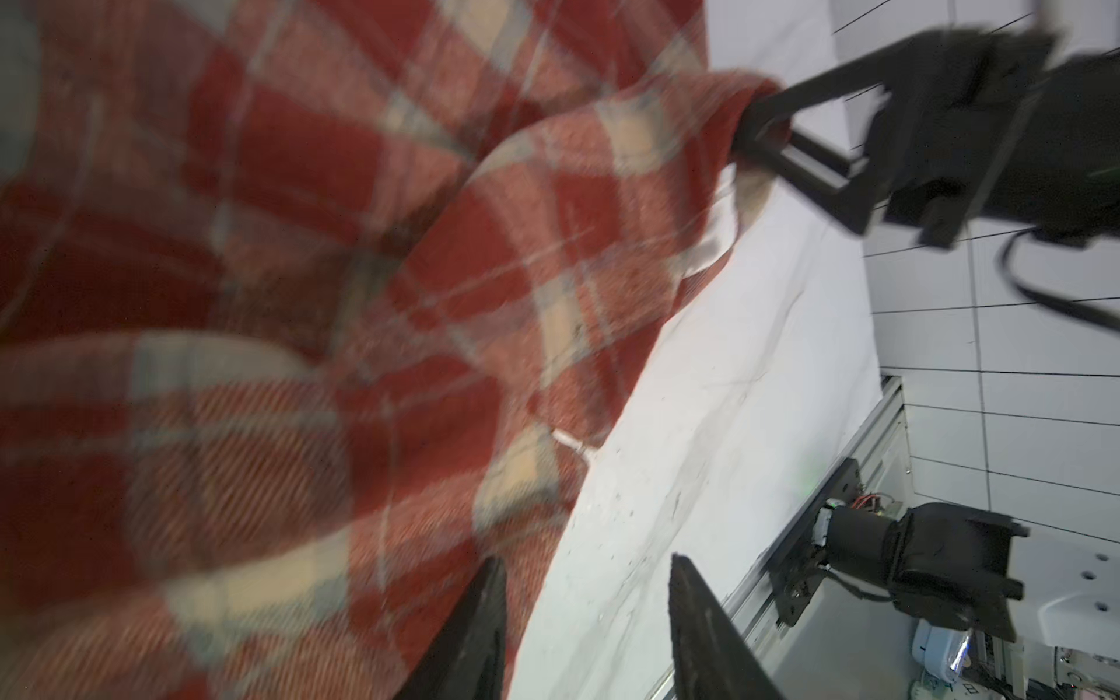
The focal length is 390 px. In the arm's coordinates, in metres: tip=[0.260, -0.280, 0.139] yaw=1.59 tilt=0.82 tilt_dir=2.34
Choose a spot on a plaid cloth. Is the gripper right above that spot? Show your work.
Plaid cloth: pixel (352, 220)
Spot straight below the gripper: (456, 495)
Error right in the picture ≈ -0.035 m
Error up in the picture ≈ 0.103 m
Picture right, in the arm's axes = (cos(yaw), sin(yaw)) = (cos(1.59), sin(1.59)) = (-0.019, 1.000)
Picture up, in the arm's axes = (-sin(yaw), cos(yaw)) = (-1.000, -0.019)
Move = error right × picture right + error up × picture up = -0.035 × (-0.019, 1.000) + 0.103 × (-1.000, -0.019) = (-0.102, -0.037) m
New position = tip + move = (0.260, -0.280) + (-0.102, -0.037) = (0.158, -0.317) m
Distance to move = √((-0.102)² + (-0.037)²) = 0.109 m
Lined up (within 0.02 m)? 0.109 ≥ 0.02, so no
